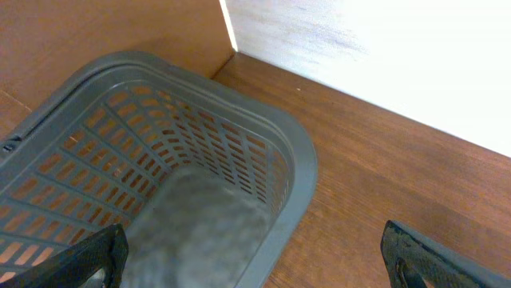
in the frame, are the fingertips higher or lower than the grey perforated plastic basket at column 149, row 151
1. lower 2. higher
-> 1
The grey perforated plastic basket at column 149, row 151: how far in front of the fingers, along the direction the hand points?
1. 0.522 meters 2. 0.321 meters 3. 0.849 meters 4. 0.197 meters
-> 2
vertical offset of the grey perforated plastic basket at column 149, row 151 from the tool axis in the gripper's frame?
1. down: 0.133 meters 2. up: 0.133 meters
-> 1
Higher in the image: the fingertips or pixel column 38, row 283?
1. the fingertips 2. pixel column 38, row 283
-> 1
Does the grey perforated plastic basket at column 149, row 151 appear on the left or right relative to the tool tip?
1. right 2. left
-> 2
